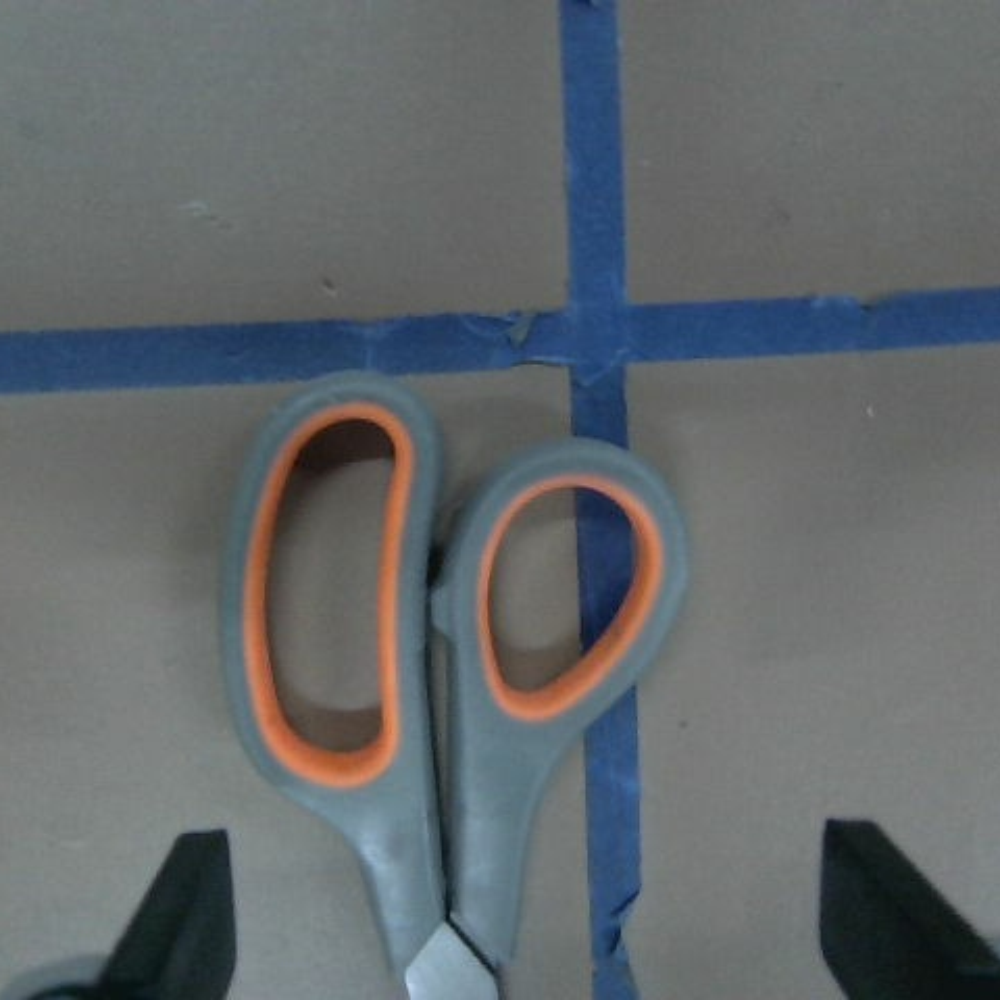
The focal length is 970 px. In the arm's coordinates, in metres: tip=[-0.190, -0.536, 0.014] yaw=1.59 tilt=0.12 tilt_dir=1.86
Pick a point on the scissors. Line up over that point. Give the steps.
Scissors: pixel (446, 917)
Going straight down, the gripper lands at: (510, 828)
Offset right in the image ≈ -0.011 m
Offset up in the image ≈ -0.018 m
Image right, in the arm's axes = (cos(yaw), sin(yaw)) = (cos(1.59), sin(1.59)) = (-0.019, 1.000)
Image up, in the arm's axes = (-sin(yaw), cos(yaw)) = (-1.000, -0.019)
Move = offset right * image right + offset up * image up = -0.011 * (-0.019, 1.000) + (-0.018) * (-1.000, -0.019) = (0.018, -0.011) m
New position = tip + move = (-0.190, -0.536) + (0.018, -0.011) = (-0.172, -0.547) m
Distance to move = sqrt(0.018^2 + (-0.011)^2) = 0.021 m
Lined up before the move (within 0.02 m)? 0.021 >= 0.02, so no
